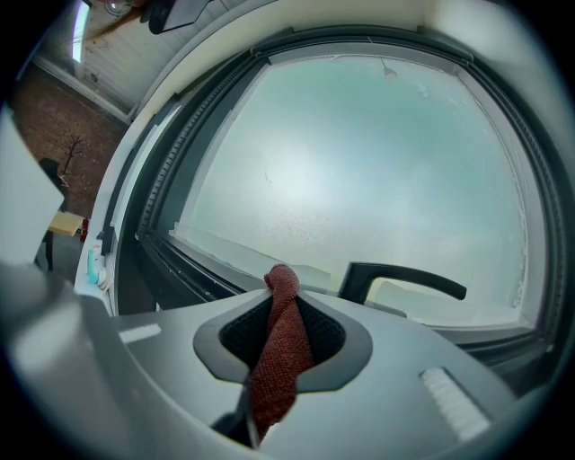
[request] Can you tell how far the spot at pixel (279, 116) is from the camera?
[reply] About 25.5 centimeters.
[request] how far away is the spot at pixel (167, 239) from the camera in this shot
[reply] About 21.7 centimeters.
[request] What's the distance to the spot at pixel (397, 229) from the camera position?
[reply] About 13.9 centimeters.
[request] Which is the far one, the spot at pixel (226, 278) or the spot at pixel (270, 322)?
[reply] The spot at pixel (226, 278).
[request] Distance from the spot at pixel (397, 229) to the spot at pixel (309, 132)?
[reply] About 21.1 centimeters.
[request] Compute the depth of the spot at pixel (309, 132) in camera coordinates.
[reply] About 21.5 centimeters.
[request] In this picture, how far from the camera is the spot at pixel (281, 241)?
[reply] About 18.6 centimeters.
